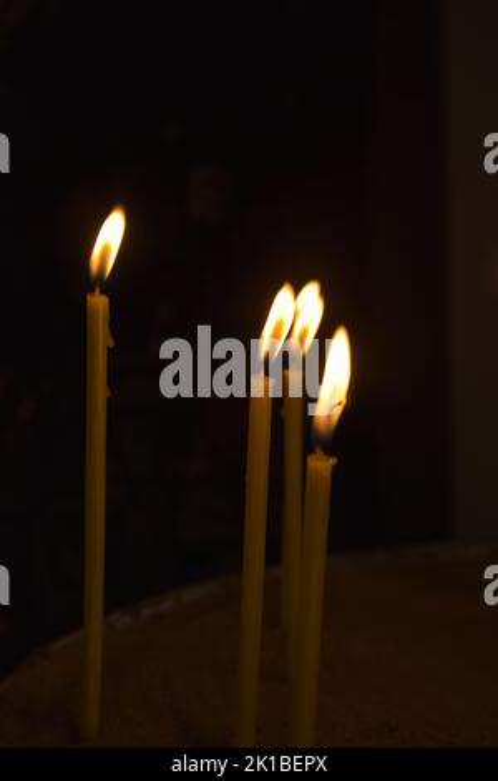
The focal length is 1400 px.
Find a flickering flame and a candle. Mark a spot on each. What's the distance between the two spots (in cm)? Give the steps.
Flickering flame: pixel (334, 384), depth: about 38.3 cm
Candle: pixel (95, 474), depth: about 43.5 cm
Gap across the image: about 7.6 cm
Depth gap = 43.5 - 38.3 = 5.2 cm
Total distance = sqrt(gap across the image^2 + depth gap^2) = sqrt(7.6^2 + 5.2^2) = 9.2 cm
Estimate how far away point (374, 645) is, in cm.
51.6
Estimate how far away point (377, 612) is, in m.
0.552
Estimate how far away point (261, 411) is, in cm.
39.4
